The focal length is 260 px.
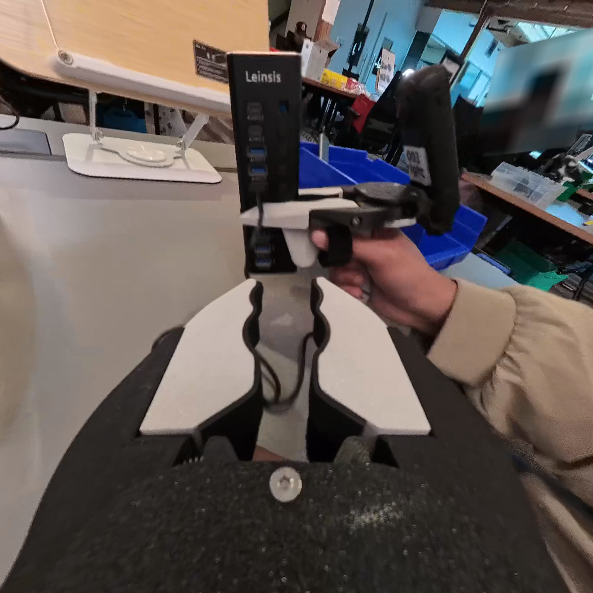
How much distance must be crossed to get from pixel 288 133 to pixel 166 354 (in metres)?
0.187

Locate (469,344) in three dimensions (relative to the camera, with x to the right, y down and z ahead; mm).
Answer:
(163, 46, 252)

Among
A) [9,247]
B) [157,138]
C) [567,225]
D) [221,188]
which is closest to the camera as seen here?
[9,247]

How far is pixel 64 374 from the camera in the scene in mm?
177

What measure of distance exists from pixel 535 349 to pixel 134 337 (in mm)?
351

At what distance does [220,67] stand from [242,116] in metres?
0.287

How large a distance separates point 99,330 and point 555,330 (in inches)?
15.17

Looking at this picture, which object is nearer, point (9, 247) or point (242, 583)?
point (242, 583)

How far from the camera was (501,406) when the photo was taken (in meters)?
0.256

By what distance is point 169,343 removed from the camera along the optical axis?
8.5 cm

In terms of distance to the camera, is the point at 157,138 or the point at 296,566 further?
the point at 157,138

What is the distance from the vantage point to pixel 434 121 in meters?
0.195

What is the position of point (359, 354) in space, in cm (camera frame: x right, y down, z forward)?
(1.9, 1.9, 8.2)

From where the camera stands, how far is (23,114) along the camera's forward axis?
150.3 centimetres

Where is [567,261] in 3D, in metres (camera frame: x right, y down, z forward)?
(2.135, -0.267, 2.139)

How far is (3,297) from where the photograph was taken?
203mm

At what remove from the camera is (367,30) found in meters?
4.871

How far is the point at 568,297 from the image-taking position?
99.78 inches

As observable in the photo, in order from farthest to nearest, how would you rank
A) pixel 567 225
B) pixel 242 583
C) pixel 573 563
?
pixel 567 225 → pixel 573 563 → pixel 242 583

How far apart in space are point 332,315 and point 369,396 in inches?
1.42

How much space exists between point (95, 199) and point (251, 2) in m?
0.364

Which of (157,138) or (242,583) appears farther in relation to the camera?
(157,138)

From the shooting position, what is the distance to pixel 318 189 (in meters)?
0.265
